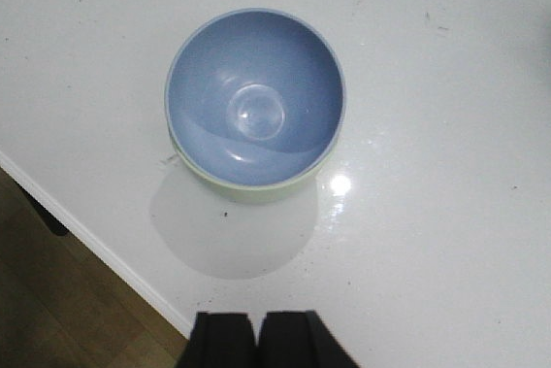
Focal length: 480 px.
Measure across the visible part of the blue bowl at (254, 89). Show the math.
Actual size ≈ 13.1 cm
Edge pixels: (167, 115), (342, 86)
Size in pixels = √((342 - 167)² + (115 - 86)²) = 177 px
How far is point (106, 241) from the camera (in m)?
0.385
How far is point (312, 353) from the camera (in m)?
0.098
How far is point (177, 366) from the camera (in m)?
0.093
